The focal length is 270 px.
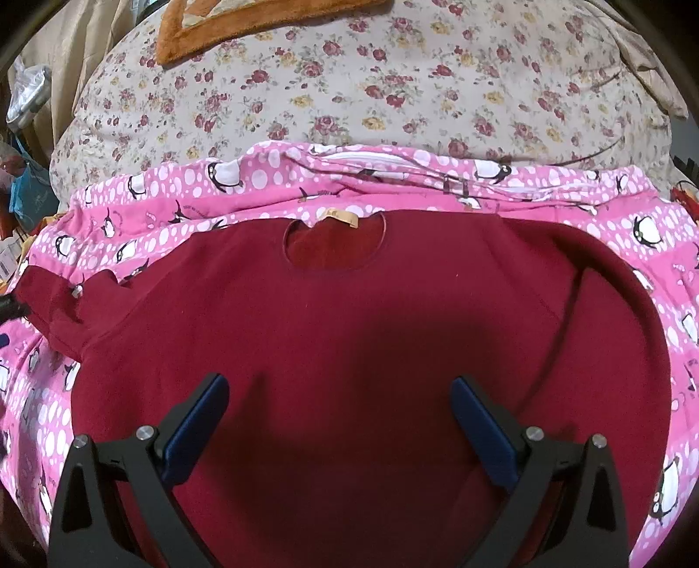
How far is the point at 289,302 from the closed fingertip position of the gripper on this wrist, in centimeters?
6.4

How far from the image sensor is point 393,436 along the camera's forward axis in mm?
106

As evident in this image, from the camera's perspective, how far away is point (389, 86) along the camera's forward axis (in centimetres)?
25.8

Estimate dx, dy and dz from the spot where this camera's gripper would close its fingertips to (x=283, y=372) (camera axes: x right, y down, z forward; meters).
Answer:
(-0.029, 0.002, 0.005)

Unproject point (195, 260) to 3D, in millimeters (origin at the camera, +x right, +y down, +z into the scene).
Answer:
(-129, -35, 218)

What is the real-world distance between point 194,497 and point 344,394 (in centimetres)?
9.5

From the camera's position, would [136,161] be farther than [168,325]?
Yes

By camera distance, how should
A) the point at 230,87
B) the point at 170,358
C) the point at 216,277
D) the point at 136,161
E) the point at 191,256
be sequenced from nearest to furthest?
the point at 170,358
the point at 216,277
the point at 191,256
the point at 230,87
the point at 136,161

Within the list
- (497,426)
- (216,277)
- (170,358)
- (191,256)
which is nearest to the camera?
(497,426)

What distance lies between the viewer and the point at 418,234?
215 mm

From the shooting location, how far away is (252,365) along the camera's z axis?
0.456 feet

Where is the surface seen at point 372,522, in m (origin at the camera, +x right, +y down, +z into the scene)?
(0.014, 0.091, 0.081)

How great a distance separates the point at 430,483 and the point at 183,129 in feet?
1.63

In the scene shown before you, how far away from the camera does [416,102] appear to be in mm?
253

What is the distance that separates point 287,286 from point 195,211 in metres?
0.23

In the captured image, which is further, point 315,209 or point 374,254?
point 315,209

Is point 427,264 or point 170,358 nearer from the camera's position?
point 170,358

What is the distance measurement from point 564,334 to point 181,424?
19.7cm

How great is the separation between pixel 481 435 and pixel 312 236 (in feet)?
0.65

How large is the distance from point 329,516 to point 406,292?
0.436 feet

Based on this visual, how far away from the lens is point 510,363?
11.8cm

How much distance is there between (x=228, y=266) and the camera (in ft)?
0.69

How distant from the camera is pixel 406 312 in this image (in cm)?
15.5

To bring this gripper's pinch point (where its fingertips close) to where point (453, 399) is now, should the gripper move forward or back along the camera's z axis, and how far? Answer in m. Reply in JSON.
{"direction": "back", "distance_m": 0.022}

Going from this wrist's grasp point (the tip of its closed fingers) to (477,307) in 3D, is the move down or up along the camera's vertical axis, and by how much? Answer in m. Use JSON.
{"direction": "up", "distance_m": 0.031}

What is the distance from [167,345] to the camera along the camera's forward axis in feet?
0.49

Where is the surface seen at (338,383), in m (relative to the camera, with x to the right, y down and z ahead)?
(0.001, 0.042, 0.127)
